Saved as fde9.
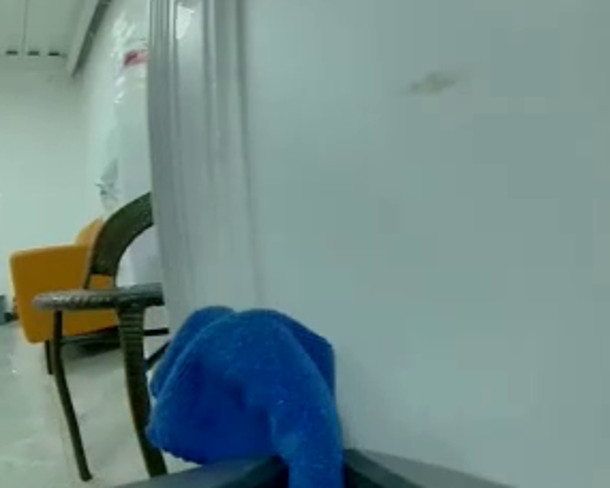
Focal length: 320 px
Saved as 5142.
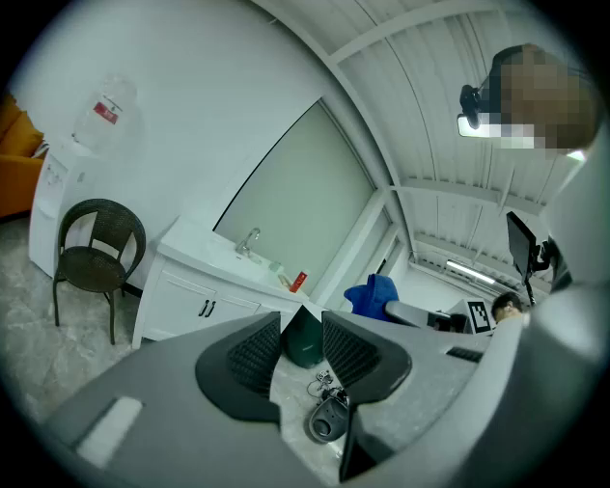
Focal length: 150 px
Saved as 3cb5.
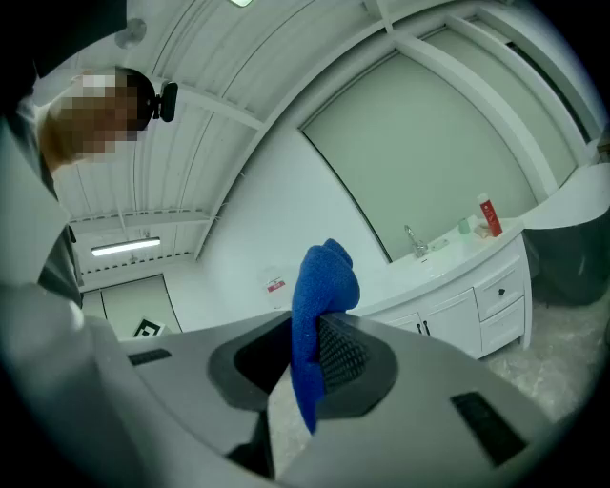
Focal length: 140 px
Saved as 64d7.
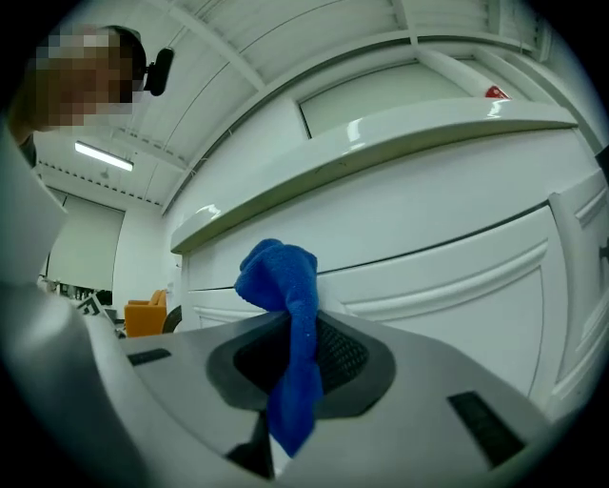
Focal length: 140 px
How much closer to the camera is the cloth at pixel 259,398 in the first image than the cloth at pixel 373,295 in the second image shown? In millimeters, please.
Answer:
109
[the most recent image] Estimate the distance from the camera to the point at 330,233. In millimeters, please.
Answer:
139
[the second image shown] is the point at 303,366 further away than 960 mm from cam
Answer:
yes
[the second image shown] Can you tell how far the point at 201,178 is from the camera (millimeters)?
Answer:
863
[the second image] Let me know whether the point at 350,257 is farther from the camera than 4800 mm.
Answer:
no
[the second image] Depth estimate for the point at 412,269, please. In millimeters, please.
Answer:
3773
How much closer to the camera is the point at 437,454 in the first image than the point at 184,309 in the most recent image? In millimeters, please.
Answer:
177
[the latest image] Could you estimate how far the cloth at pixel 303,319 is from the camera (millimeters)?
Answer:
94
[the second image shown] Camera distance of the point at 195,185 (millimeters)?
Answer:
855
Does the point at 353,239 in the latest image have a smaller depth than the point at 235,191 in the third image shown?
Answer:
yes
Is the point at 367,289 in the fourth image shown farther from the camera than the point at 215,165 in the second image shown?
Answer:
no
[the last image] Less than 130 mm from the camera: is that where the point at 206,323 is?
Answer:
no
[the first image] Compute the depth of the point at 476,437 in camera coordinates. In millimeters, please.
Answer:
76
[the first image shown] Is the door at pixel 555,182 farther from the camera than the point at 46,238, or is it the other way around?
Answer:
point at 46,238
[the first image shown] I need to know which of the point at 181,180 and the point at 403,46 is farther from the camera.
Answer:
point at 181,180
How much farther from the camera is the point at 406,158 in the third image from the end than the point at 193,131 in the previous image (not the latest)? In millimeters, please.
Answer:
540
